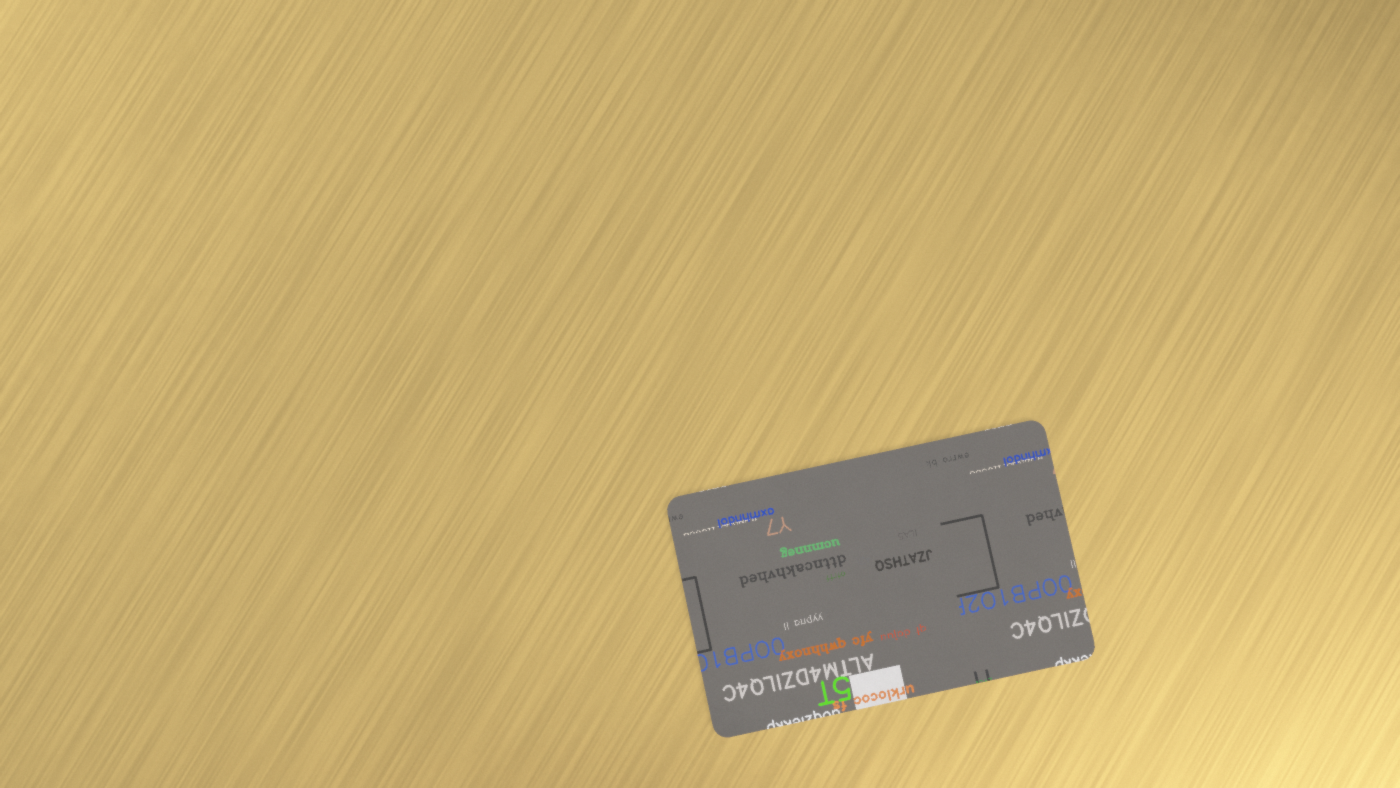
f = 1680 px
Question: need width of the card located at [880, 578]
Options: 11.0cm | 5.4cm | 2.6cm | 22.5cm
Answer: 5.4cm

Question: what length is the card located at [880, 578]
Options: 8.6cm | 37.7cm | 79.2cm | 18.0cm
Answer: 8.6cm

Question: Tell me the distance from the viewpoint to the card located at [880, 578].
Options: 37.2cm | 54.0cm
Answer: 37.2cm

